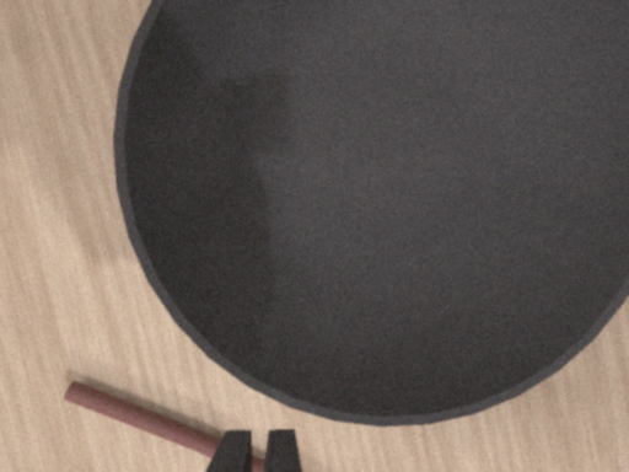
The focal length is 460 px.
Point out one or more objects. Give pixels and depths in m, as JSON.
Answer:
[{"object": "bowl", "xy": [381, 193], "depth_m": 0.158}]

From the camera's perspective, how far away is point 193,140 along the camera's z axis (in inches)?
5.61

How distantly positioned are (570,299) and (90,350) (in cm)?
15.9

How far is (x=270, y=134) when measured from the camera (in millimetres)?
156

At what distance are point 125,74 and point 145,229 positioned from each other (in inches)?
1.63

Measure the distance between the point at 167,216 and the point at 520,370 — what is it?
0.367 feet

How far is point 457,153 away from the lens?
0.158 meters

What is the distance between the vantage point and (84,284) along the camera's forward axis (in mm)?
161

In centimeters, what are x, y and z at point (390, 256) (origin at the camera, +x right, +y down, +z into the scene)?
(2.6, 0.7, 15.9)

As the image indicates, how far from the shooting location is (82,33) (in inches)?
6.13

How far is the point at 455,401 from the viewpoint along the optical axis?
13.3 cm

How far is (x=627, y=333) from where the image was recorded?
16.8 centimetres

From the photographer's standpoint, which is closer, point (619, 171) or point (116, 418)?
point (619, 171)

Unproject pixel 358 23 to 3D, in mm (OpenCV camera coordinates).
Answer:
(14, -70, 152)

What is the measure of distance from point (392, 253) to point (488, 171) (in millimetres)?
43

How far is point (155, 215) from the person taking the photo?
132 millimetres

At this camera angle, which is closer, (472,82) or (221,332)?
(221,332)
